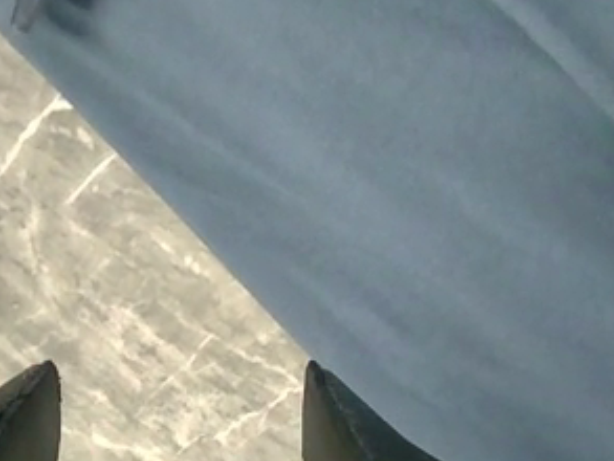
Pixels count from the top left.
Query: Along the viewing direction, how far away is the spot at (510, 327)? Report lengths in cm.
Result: 22.2 centimeters
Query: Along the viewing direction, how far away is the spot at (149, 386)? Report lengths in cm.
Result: 31.6 centimeters
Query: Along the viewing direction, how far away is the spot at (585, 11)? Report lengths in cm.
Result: 19.2 centimeters
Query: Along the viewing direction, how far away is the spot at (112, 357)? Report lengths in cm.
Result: 32.3 centimeters
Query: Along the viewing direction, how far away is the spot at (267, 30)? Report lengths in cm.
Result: 23.3 centimeters
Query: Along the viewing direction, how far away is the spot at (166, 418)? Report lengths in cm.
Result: 31.7 centimeters
